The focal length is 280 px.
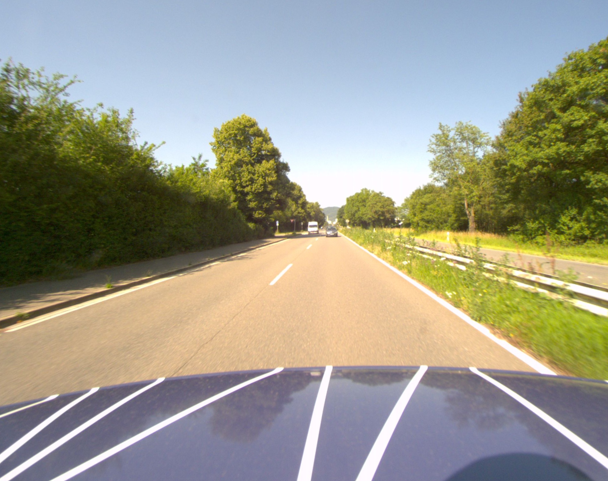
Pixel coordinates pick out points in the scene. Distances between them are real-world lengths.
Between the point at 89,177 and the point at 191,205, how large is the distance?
7.87 metres

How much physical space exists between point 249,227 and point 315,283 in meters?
22.2

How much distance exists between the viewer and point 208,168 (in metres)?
33.7

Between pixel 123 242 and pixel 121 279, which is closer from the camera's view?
pixel 121 279

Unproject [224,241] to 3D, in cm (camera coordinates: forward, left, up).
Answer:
(2283, 613, -5)

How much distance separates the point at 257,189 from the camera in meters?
33.1

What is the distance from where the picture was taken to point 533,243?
19.3m

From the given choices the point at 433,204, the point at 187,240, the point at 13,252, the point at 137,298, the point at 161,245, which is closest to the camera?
the point at 137,298

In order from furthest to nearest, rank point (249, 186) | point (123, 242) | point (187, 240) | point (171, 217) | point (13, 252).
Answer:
point (249, 186)
point (187, 240)
point (171, 217)
point (123, 242)
point (13, 252)

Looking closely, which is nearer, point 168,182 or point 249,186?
point 168,182

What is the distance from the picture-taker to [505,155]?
20117mm

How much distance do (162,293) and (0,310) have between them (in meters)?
2.92

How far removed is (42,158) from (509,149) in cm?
2425

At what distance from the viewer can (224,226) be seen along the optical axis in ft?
74.0

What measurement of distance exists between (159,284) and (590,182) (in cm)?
2297

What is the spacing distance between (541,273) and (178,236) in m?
16.5

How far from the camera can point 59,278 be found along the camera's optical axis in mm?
9316

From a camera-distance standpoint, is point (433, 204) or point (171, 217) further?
point (433, 204)

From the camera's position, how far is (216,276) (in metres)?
10.3

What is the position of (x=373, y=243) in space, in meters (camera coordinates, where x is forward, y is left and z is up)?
(16.98, -4.34, -0.18)

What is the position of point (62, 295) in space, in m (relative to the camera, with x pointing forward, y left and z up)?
(7.80, 6.07, -1.35)

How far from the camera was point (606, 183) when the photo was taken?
1336 cm

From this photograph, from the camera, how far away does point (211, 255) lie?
1692cm
